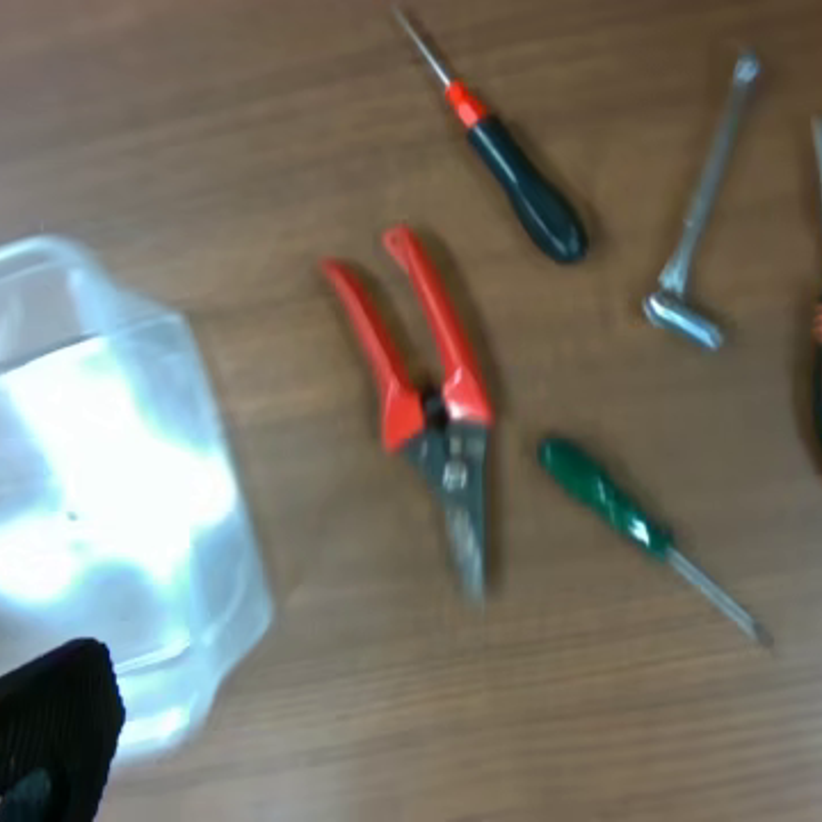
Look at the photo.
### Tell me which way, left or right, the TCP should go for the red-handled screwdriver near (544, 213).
right

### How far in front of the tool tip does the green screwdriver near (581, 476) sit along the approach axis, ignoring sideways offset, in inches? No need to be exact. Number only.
8

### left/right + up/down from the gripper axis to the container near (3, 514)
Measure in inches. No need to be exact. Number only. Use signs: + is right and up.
[-9, -5]

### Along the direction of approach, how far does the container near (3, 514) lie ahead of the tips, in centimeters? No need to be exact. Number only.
23

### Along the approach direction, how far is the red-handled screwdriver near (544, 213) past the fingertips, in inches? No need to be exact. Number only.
10

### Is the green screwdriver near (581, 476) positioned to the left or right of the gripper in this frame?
right

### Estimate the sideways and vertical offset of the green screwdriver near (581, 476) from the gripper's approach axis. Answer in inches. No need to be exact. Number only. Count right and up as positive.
[2, -4]

